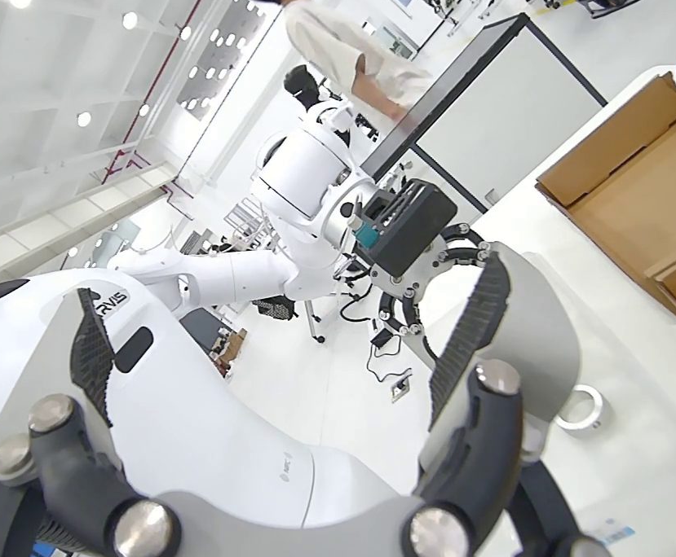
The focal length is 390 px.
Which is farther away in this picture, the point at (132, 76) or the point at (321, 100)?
the point at (132, 76)
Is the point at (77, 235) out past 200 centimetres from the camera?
yes
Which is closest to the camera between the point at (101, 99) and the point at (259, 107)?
the point at (101, 99)
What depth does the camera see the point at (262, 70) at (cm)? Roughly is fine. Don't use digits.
five hundred thirty-five centimetres
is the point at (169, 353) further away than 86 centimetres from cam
no
